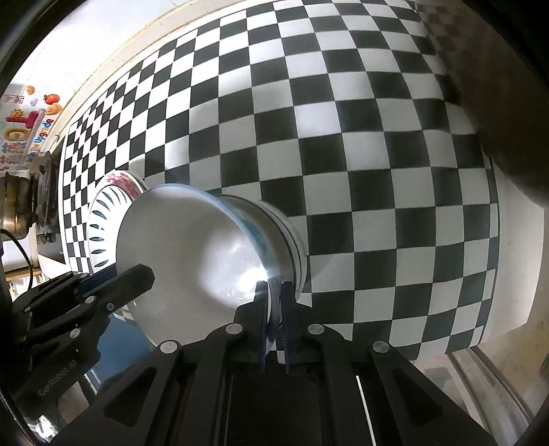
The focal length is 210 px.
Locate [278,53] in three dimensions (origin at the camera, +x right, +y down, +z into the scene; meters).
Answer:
(0.005, -0.203, 0.176)

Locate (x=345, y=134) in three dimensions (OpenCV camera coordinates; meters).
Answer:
(0.066, -0.090, 0.172)

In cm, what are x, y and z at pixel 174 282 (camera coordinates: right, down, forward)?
(-7.3, 3.7, 14.2)

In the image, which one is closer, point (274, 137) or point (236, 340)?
point (236, 340)

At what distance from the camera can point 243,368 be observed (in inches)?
2.44

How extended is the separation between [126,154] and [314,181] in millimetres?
277

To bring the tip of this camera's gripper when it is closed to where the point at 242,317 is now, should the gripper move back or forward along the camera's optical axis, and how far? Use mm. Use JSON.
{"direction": "back", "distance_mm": 43}

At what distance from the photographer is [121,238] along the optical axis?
0.382 feet

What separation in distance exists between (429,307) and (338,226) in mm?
132

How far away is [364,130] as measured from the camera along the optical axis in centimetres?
16.6

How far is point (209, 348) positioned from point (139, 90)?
14.79 inches

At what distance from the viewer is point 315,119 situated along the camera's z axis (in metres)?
0.177

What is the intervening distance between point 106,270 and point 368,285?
0.222 meters

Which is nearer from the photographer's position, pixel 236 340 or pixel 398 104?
pixel 236 340

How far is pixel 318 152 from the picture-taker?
7.12 inches

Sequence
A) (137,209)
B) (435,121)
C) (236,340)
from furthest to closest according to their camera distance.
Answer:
(435,121) → (137,209) → (236,340)

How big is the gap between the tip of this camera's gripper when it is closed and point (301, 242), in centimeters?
7.4

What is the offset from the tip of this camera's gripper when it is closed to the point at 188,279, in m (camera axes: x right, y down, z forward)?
(-0.064, -0.002, 0.016)

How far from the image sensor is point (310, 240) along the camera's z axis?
192 millimetres

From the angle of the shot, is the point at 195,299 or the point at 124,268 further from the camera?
the point at 195,299

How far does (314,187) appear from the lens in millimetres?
186

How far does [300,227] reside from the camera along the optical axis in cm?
19.3

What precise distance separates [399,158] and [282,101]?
126 millimetres

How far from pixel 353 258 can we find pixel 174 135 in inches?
9.64

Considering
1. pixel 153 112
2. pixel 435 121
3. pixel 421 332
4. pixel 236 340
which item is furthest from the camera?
pixel 153 112

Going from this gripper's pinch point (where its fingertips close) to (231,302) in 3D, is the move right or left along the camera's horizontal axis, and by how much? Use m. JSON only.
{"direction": "left", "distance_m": 0.033}

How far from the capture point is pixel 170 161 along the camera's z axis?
0.227 metres
